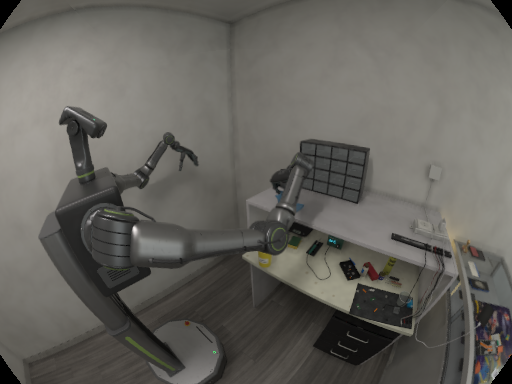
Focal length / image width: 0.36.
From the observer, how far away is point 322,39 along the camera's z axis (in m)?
0.88

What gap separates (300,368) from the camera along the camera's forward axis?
2.907 feet

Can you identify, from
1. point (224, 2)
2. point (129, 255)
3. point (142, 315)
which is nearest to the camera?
point (129, 255)

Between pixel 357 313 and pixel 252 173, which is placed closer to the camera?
pixel 357 313

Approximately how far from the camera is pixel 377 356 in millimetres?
809

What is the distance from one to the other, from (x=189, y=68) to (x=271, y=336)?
2307mm

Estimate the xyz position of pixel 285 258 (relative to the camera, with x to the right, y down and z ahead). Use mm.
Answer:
(179, 404, 1051)

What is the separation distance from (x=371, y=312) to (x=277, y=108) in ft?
4.86

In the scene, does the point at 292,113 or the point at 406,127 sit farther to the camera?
the point at 292,113

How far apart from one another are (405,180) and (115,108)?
6.350ft

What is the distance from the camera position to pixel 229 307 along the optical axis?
1.47 meters

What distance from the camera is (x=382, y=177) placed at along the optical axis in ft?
3.21

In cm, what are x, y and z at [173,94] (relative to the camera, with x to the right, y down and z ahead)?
(-63.6, -75.2, 117.2)

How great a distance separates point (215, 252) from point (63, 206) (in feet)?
1.25

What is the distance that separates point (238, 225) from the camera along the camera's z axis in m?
2.17

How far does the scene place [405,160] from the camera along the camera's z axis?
33.11 inches

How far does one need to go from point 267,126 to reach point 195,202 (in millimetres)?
930

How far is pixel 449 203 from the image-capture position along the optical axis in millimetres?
678

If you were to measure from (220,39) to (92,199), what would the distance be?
174.7 centimetres

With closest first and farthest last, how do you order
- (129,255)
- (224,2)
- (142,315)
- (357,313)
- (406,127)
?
(129,255) < (357,313) < (406,127) < (224,2) < (142,315)

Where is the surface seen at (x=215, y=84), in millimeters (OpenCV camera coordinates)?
(-364, -967, 1422)

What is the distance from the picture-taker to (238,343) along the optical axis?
44.32 inches

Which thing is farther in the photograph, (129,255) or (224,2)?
(224,2)
